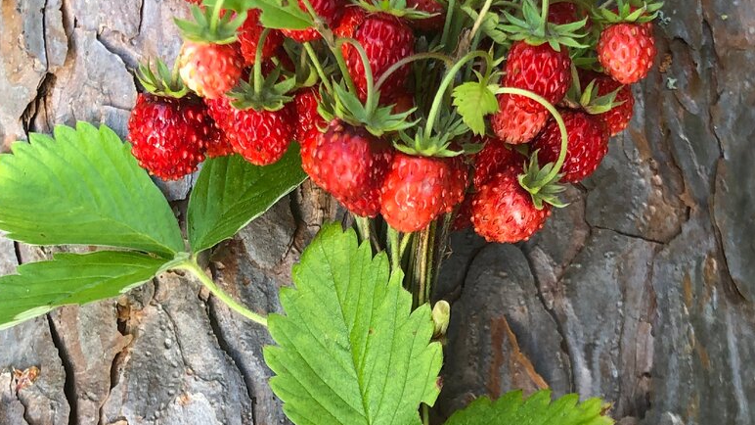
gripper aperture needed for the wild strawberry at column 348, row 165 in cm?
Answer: 1.5
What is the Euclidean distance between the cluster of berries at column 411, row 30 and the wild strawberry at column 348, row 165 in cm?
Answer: 2.4
